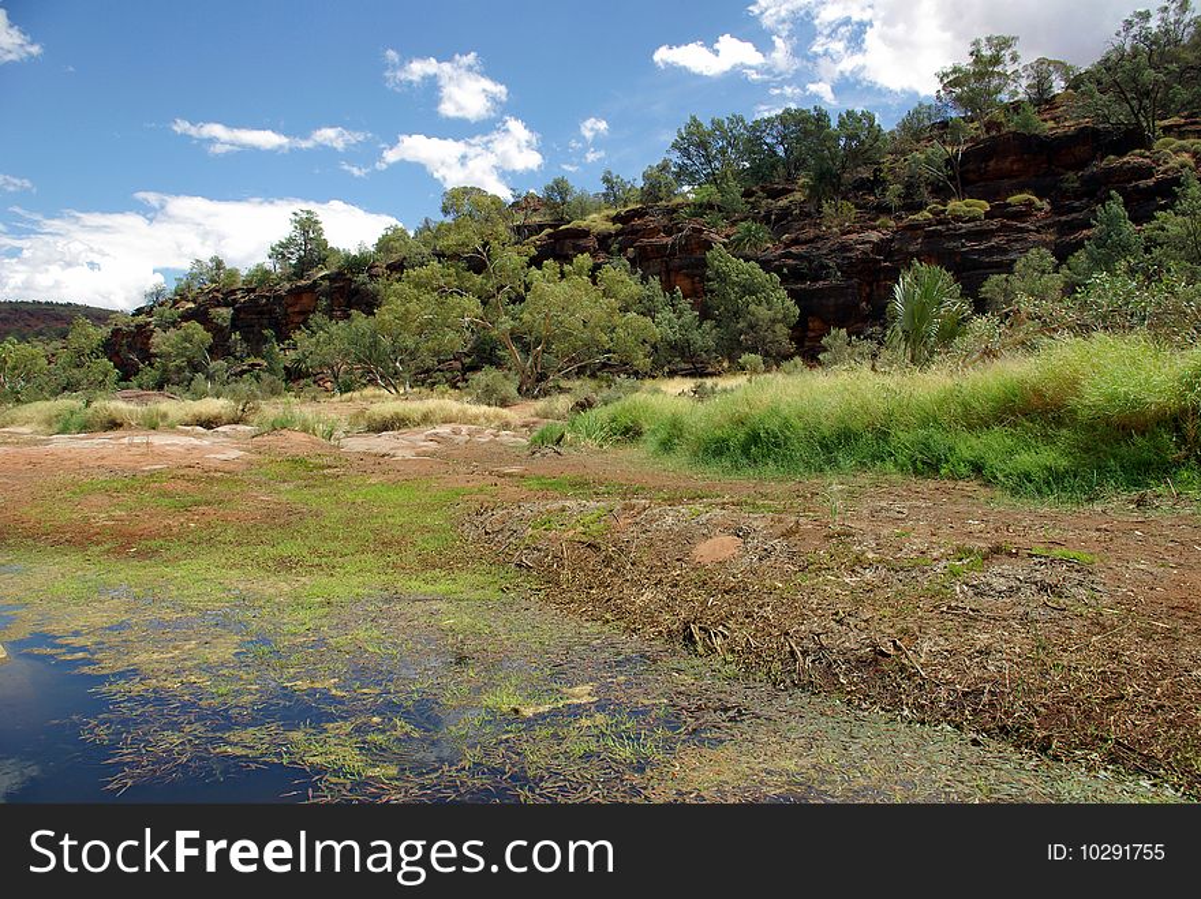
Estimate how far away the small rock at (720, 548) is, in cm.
559.4
